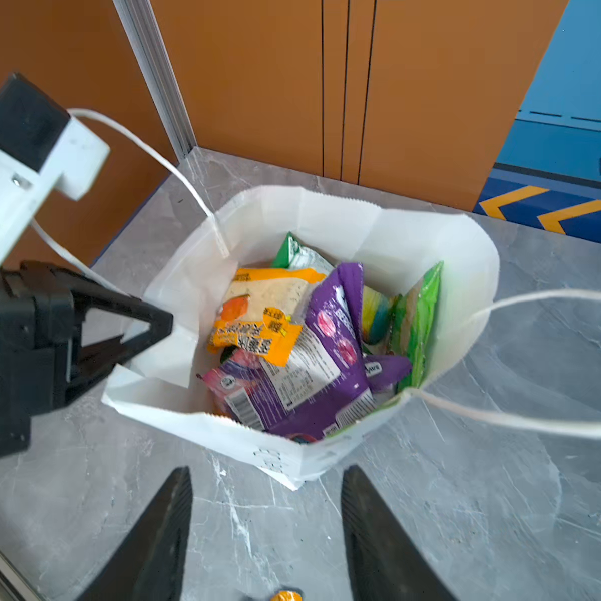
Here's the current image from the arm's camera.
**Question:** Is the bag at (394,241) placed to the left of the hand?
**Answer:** no

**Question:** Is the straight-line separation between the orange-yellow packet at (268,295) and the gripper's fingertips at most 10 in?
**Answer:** yes

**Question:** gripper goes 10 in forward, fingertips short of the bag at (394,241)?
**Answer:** no

